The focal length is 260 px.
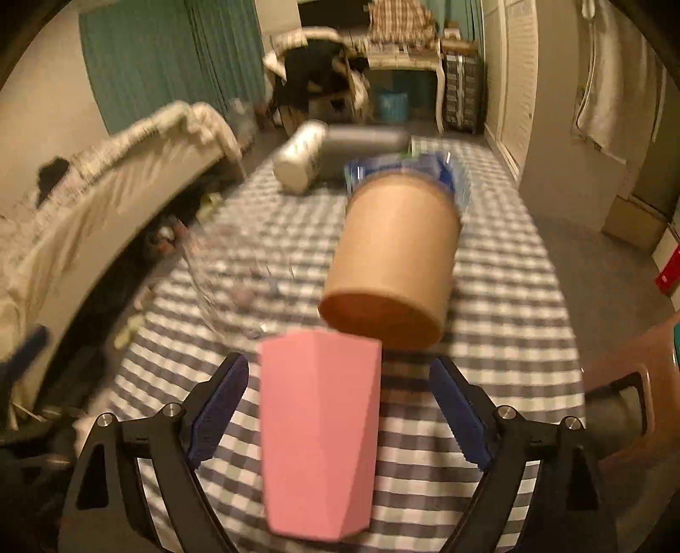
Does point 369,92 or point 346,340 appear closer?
point 346,340

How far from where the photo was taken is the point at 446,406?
0.088 metres

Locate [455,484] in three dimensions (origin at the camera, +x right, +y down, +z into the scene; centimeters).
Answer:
(6.6, 11.4, 10.7)

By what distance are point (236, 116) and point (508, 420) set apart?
2.841 m

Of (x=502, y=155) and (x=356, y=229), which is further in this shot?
(x=502, y=155)

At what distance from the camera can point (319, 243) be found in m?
0.249

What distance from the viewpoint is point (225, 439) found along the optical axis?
140 millimetres

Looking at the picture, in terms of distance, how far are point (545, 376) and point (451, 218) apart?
0.431ft

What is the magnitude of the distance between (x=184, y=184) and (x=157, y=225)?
26.5cm

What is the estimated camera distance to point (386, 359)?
0.167 m

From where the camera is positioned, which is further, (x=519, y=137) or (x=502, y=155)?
(x=502, y=155)

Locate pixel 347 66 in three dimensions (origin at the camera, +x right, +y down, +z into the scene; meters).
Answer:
(0.052, -1.445, 1.290)

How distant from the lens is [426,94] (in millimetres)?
1818

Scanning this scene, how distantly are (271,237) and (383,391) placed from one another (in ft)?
0.624

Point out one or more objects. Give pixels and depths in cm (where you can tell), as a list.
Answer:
- pink faceted plastic cup (319, 433): 9.2 cm
- glass bowl (229, 277)
- brown paper cup (392, 259): 12.5 cm
- grey-checked tablecloth (510, 323): 16.7 cm

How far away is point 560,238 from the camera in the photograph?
0.897m

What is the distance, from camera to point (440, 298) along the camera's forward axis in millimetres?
126

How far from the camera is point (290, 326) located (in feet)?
0.635
